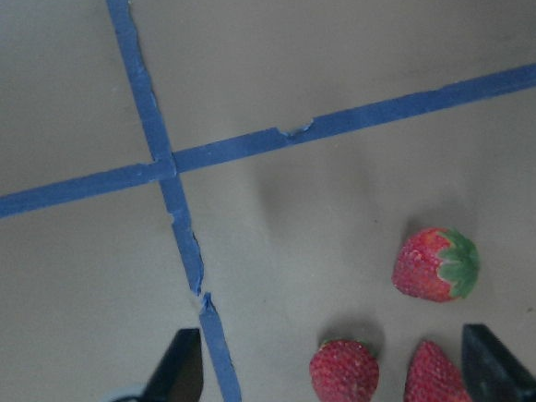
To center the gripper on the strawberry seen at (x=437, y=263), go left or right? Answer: For the strawberry seen at (x=437, y=263), it's right.
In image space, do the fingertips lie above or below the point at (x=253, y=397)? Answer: In the picture, the fingertips are above the point at (x=253, y=397).
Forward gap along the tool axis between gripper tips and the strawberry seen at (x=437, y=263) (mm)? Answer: 13 millimeters or so.
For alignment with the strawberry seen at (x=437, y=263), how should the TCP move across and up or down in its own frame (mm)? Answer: Go 44 millimeters to the right and 24 millimeters up.
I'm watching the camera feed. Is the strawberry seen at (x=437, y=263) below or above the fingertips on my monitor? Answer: In the photo, the strawberry seen at (x=437, y=263) is above the fingertips.
